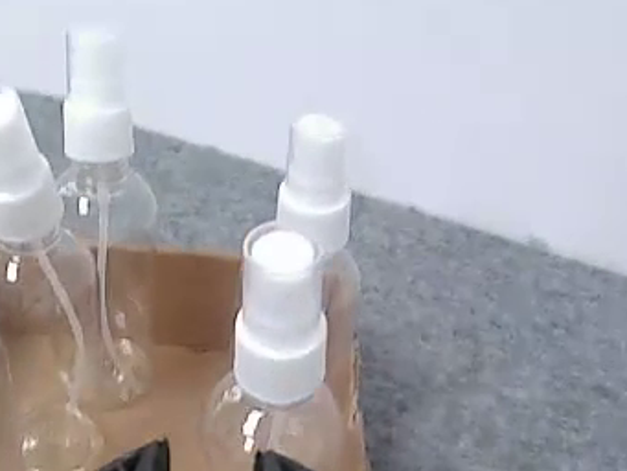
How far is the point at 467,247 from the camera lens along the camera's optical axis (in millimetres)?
439

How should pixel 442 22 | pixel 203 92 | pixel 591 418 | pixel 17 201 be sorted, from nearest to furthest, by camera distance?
pixel 17 201
pixel 591 418
pixel 442 22
pixel 203 92

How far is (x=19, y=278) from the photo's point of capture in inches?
9.86

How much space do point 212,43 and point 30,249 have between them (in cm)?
25.0

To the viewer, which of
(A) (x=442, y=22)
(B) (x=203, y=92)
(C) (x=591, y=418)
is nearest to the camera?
(C) (x=591, y=418)

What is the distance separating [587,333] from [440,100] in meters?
0.139

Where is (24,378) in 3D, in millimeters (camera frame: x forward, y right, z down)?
(325, -116, 57)

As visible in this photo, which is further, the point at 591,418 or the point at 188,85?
the point at 188,85

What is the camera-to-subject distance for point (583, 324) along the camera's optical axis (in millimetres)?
402

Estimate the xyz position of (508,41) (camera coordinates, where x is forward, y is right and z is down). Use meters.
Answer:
(0.415, 0.093, -0.093)

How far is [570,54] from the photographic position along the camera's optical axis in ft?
1.344

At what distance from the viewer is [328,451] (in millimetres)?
227

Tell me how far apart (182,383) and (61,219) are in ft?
0.330

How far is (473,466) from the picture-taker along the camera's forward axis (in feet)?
1.083

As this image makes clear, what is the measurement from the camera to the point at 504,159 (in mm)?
443

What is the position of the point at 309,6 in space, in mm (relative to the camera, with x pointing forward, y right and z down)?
(437, -2, -117)

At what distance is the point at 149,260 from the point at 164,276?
14 millimetres

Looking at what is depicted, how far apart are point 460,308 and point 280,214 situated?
0.175m

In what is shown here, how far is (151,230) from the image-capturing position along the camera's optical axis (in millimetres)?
313

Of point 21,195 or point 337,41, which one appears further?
point 337,41

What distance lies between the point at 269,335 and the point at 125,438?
0.473ft

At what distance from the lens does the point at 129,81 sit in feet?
1.614

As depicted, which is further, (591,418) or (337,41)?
(337,41)
